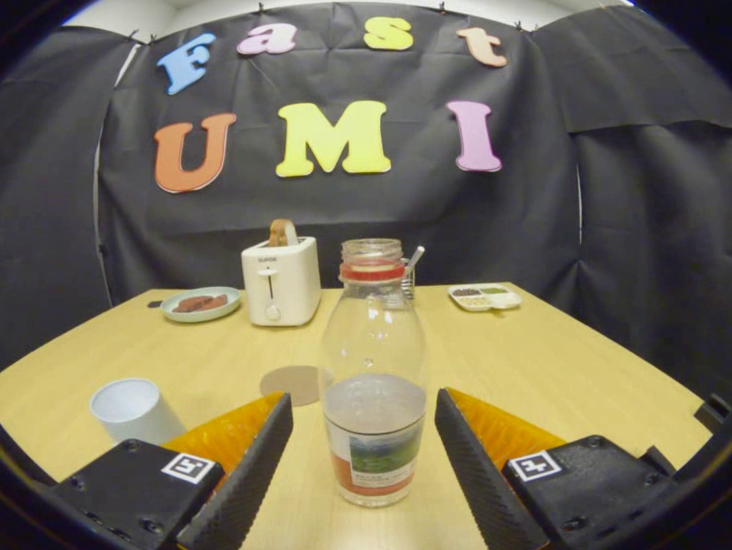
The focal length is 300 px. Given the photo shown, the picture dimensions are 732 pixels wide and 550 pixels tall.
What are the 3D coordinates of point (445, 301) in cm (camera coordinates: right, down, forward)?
(18.1, 7.0, 66.4)

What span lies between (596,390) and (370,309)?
1.217 ft

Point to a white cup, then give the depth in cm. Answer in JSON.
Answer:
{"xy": [133, 409], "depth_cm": 14.1}

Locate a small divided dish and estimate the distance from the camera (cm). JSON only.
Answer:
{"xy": [485, 297], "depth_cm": 64.7}

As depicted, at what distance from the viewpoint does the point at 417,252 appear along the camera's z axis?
59.6 centimetres

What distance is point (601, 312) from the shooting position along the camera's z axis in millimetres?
822

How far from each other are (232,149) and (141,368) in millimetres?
779

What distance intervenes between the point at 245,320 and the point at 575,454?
571mm

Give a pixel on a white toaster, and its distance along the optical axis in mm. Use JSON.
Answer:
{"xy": [280, 281], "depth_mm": 510}

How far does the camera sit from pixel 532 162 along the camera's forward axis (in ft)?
2.81

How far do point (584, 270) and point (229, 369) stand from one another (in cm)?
115.6

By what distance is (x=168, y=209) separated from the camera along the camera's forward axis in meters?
0.81

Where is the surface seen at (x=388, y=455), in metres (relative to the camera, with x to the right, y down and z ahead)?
(0.013, 0.118, 0.140)

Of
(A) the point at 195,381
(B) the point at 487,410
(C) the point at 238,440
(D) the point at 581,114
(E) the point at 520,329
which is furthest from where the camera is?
(D) the point at 581,114

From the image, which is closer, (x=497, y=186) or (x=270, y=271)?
(x=270, y=271)

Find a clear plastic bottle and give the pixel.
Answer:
(373, 371)

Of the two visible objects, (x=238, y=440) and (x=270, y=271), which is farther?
(x=270, y=271)

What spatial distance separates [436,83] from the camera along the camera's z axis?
2.655 feet

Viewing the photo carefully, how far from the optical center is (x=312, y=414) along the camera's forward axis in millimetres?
279

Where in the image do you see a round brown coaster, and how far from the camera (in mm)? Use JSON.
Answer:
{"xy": [292, 384], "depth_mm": 337}

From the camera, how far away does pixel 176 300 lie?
61.6 cm

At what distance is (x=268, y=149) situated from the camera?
0.81 meters

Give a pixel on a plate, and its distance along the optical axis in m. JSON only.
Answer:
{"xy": [201, 317], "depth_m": 0.521}
